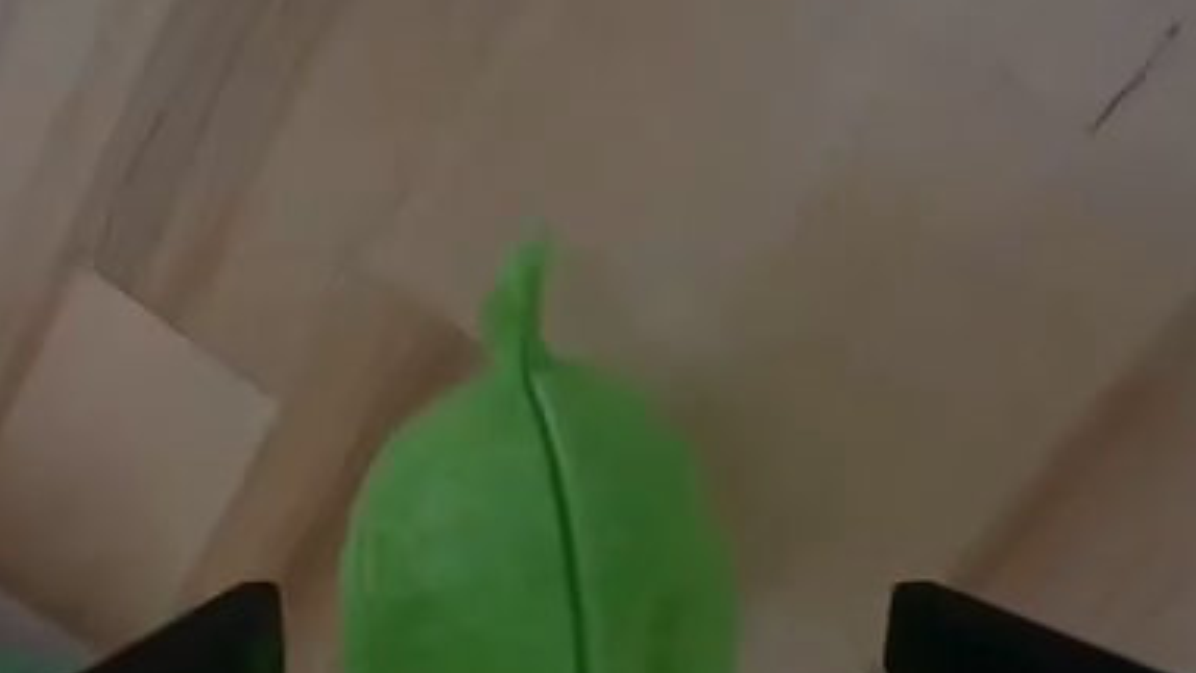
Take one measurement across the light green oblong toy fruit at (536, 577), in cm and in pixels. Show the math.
Actual span ≈ 4.9 cm
Endpoints: (342, 589), (730, 566)
Apparent span = √((730 - 342)² + (589 - 566)²) = 389 px
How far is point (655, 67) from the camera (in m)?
0.13
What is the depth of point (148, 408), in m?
0.16
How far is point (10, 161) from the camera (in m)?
0.16
